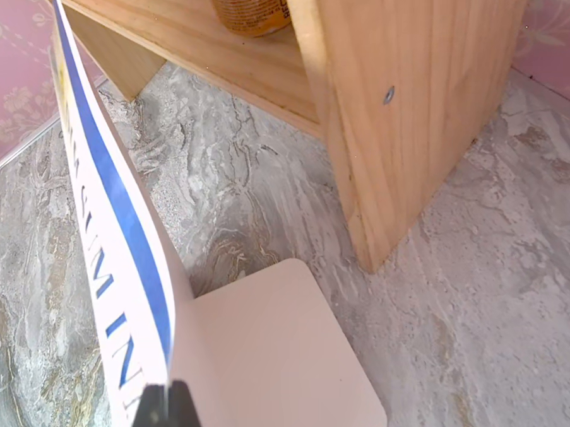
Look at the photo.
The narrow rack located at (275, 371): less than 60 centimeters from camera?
yes
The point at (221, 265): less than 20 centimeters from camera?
no
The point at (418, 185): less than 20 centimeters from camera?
no
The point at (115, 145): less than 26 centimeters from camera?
yes
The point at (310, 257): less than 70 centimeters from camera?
yes
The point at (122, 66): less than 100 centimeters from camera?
yes
